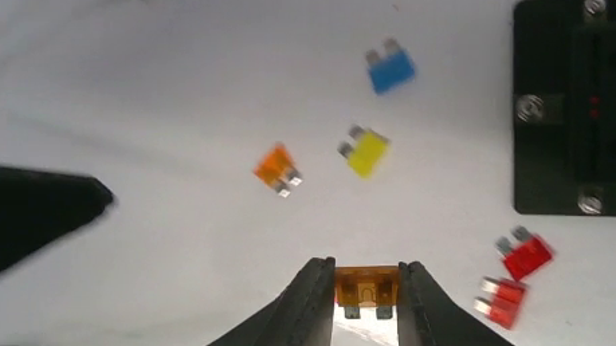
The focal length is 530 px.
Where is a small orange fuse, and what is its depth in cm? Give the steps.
Pixel: (278, 172)
Opposite edges: (266, 156), (295, 186)
Span in the image = √((295 - 266)² + (186 - 156)²) = 42 px
Physical span ≈ 2.1 cm
Depth = focal length · physical span / span in the image = 530 · 2.1 / 42 = 26.5 cm
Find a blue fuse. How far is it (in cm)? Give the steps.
Pixel: (391, 70)
Opposite edges: (370, 74), (407, 55)
Span in the image = √((407 - 370)² + (74 - 55)²) = 42 px
Physical span ≈ 1.8 cm
Depth = focal length · physical span / span in the image = 530 · 1.8 / 42 = 22.7 cm
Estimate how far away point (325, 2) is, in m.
0.238
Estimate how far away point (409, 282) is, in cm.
12.1
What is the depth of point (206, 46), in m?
0.264
